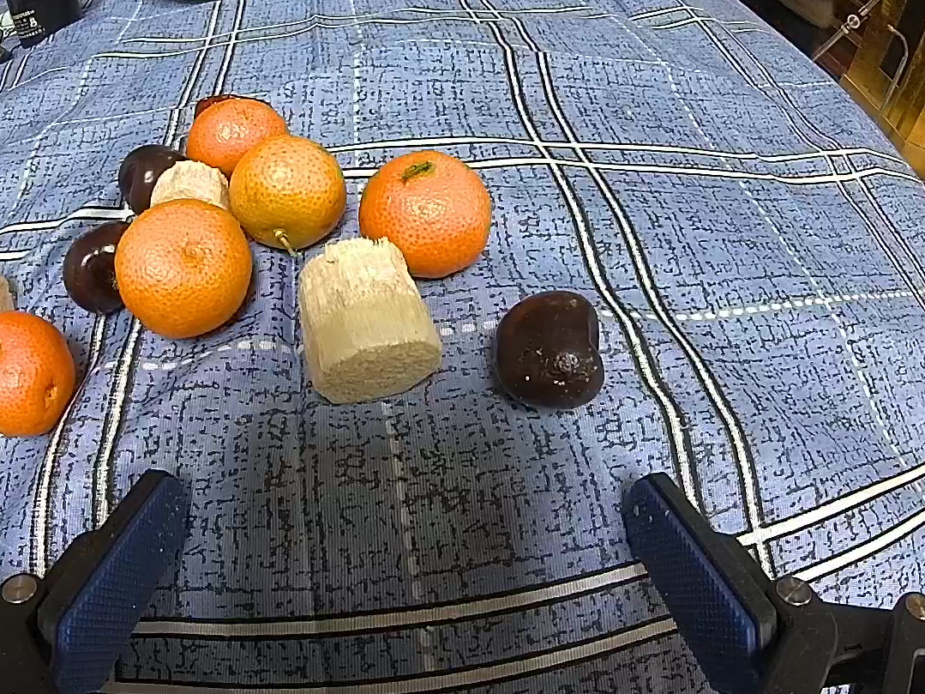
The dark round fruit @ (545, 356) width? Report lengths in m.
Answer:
0.024 m
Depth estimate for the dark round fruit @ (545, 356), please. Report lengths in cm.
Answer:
11.2 cm
